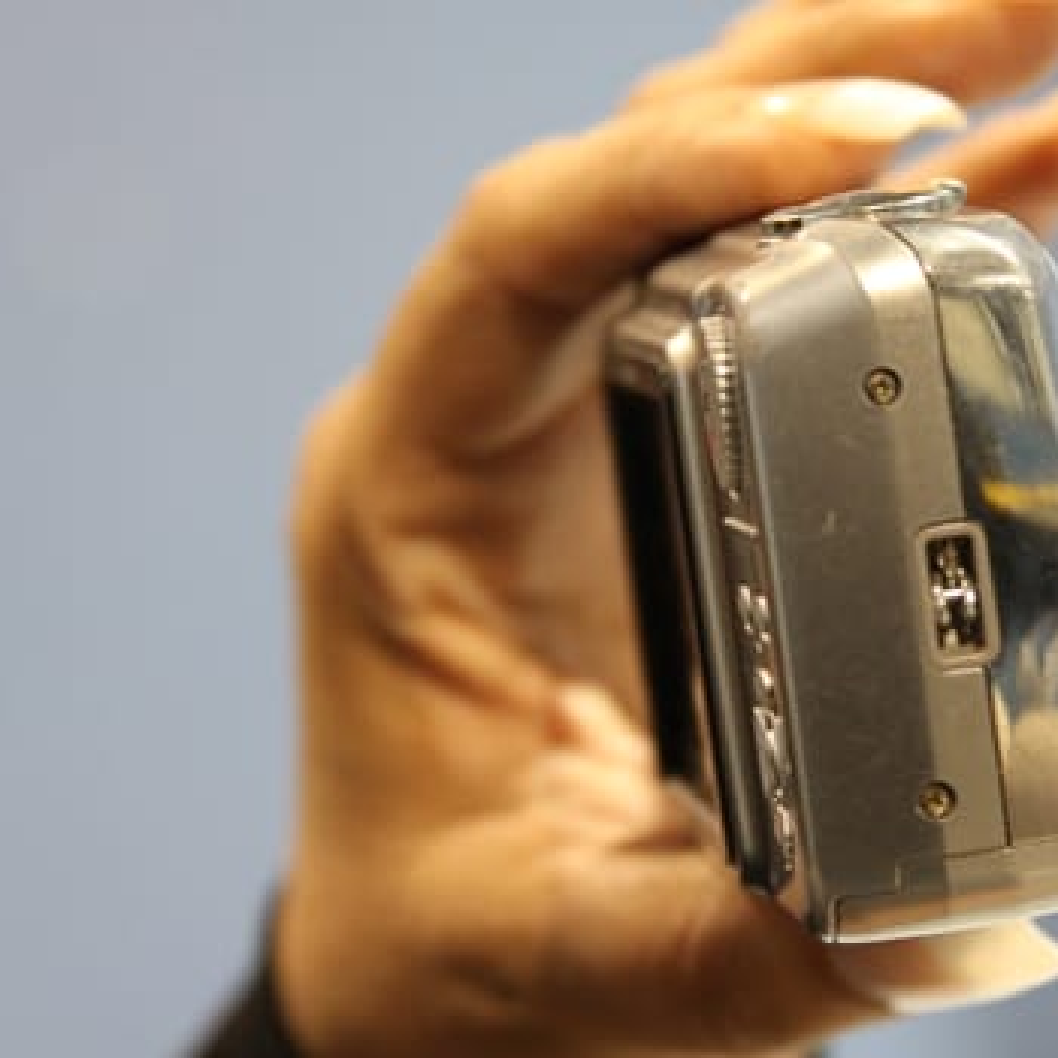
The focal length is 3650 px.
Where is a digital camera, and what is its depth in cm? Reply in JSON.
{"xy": [878, 563], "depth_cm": 28.1}
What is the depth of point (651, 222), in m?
0.364
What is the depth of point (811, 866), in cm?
28.4
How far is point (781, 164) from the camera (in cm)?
34.2
